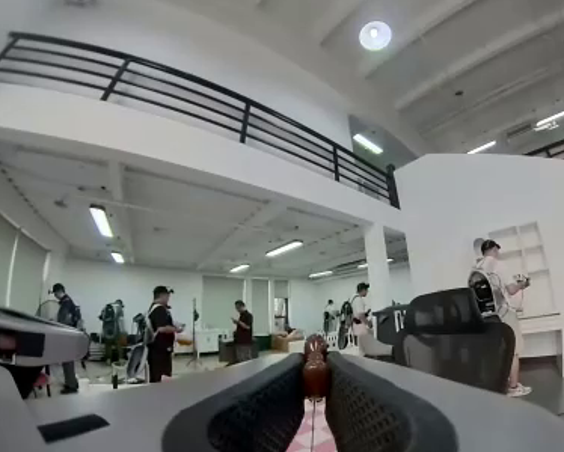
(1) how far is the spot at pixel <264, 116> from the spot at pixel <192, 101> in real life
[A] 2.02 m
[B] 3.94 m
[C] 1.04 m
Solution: C
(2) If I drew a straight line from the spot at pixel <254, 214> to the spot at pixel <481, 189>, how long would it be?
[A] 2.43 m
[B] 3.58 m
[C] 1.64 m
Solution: B
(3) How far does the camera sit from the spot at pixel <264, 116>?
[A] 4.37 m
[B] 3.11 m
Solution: B
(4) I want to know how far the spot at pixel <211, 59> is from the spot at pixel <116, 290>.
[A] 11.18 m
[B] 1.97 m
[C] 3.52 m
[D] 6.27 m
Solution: D
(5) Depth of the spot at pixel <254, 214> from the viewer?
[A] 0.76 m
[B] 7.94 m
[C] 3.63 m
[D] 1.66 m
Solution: C
